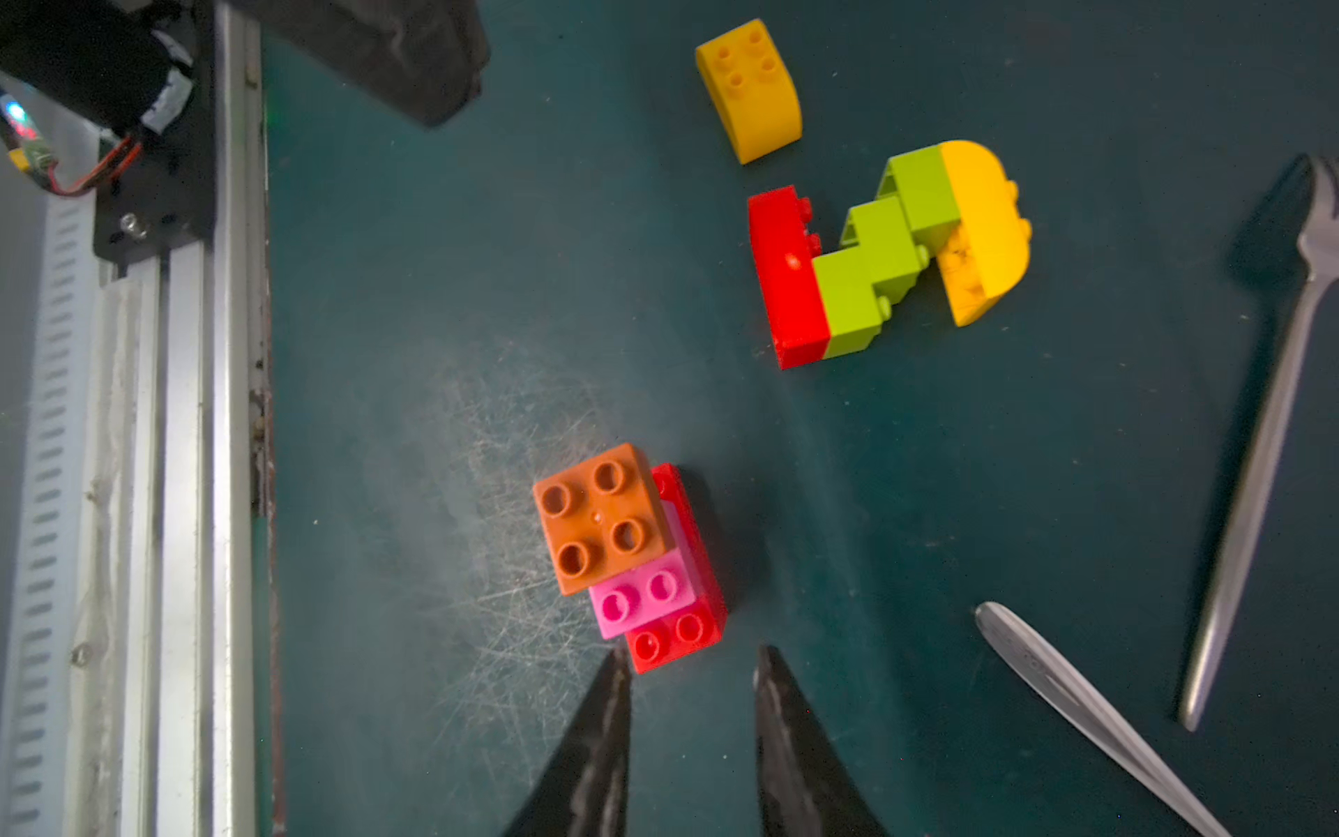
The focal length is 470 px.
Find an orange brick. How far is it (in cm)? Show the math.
Location: (602, 515)
Edges: (547, 541), (657, 493)
Span in the image = √((657 − 547)² + (541 − 493)²) = 120 px
Real span ≈ 3.4 cm
Distance from the camera = focal length × real span / span in the image = 470 × 3.4 / 120 = 13.3 cm
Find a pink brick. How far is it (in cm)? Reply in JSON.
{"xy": [644, 594], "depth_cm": 14.5}
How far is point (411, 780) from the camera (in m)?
0.202
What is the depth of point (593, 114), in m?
0.256
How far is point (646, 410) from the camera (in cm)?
21.9
